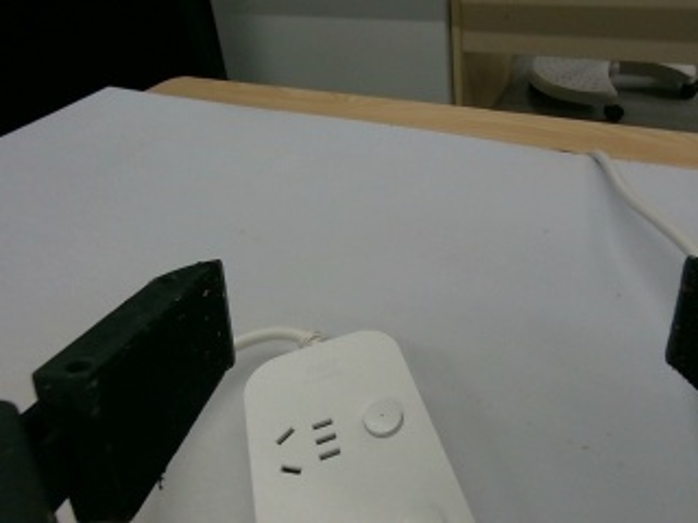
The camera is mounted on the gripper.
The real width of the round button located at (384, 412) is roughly 1.5cm.
